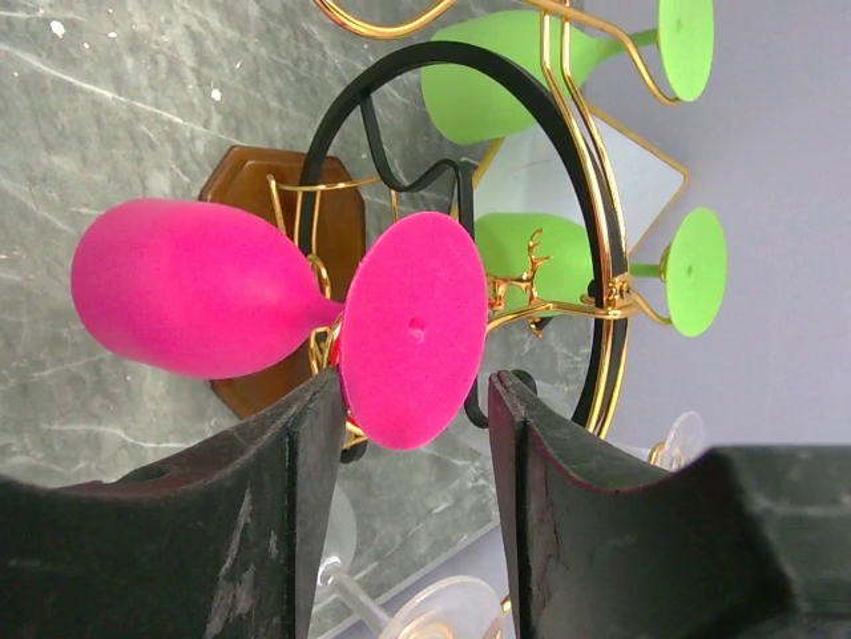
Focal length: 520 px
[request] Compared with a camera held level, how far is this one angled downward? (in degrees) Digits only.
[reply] 49
